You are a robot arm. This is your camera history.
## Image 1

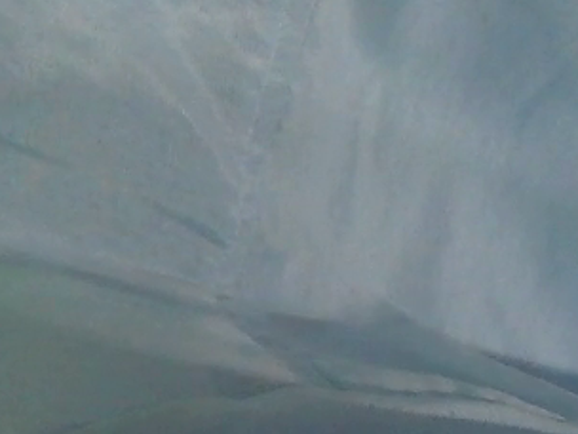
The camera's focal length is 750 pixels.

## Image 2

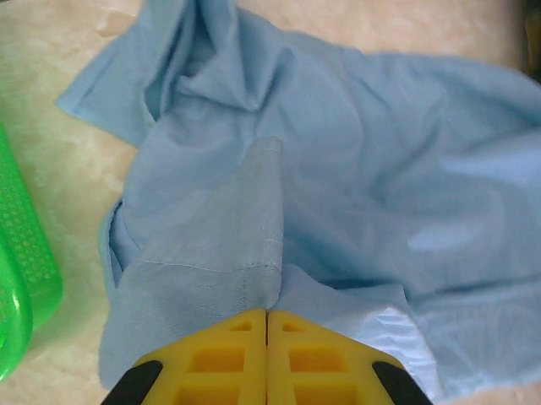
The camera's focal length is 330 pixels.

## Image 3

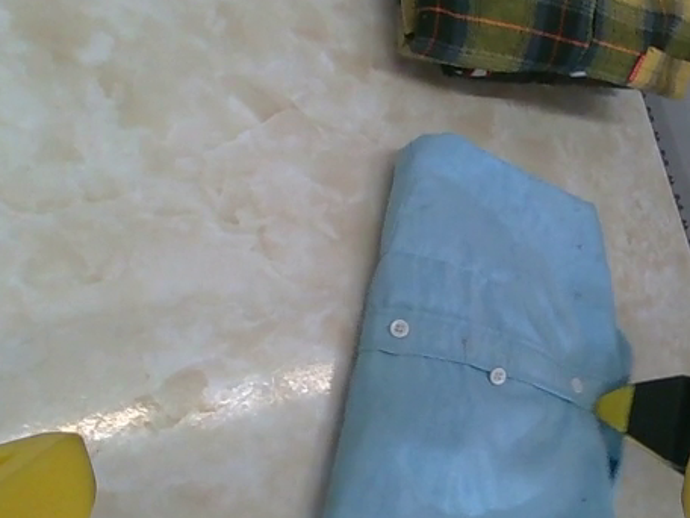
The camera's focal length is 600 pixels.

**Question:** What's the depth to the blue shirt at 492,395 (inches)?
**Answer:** Roughly 14.9 inches

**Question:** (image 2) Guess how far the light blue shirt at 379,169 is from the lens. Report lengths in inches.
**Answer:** Roughly 11.8 inches

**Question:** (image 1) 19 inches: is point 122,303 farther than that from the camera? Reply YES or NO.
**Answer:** NO

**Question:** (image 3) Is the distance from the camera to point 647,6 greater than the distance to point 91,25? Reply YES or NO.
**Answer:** YES

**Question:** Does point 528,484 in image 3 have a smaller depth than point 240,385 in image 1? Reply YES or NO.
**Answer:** NO

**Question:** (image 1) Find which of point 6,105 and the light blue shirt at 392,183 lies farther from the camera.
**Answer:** The light blue shirt at 392,183

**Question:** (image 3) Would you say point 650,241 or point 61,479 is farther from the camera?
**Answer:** Point 650,241

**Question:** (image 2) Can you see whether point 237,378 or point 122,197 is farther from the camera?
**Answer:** Point 122,197

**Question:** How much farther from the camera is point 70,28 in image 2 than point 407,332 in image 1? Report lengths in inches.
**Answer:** 3.2 inches

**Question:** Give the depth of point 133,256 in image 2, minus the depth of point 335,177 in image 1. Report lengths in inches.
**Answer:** 2.1 inches

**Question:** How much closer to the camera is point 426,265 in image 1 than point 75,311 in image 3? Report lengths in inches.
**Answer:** 2.1 inches

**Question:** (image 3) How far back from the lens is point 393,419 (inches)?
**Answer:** Roughly 13.8 inches

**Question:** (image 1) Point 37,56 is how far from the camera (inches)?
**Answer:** Roughly 7.8 inches

